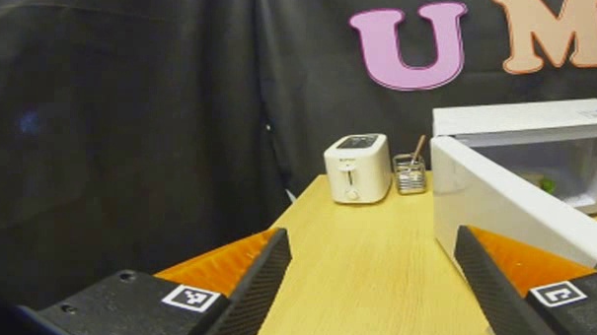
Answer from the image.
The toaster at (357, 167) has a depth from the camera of 67.7 cm.
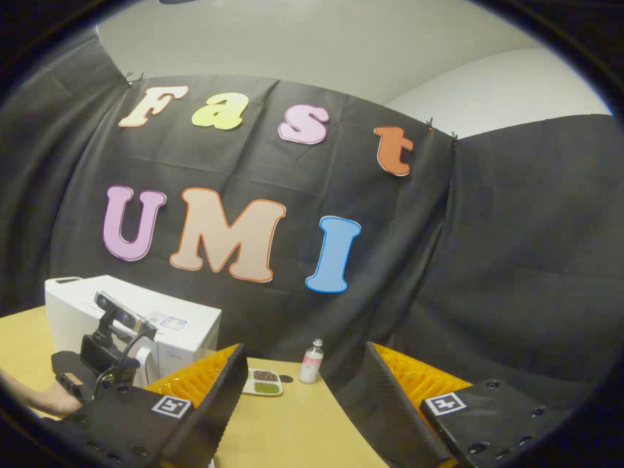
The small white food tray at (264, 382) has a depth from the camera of 57.7 cm.
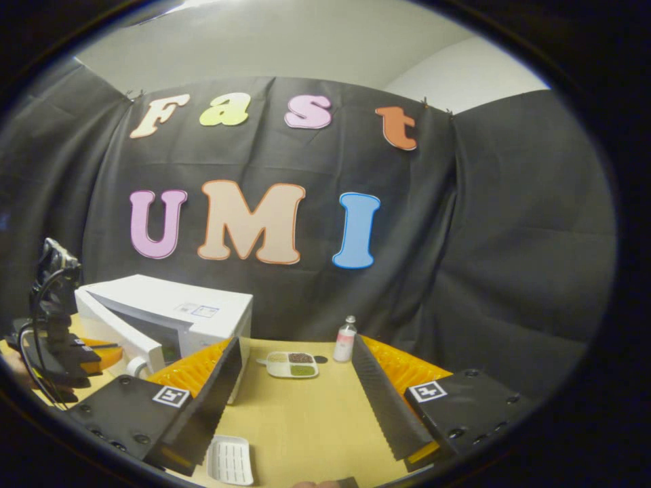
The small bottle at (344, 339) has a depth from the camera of 63.8 cm.
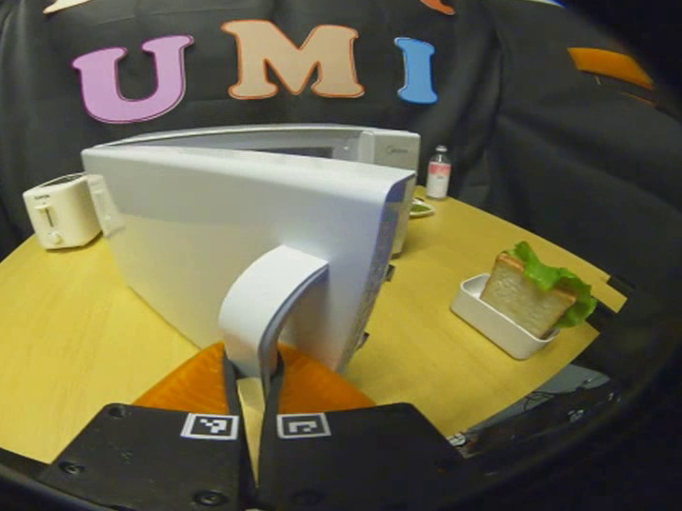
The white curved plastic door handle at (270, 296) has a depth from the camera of 10.2 cm.
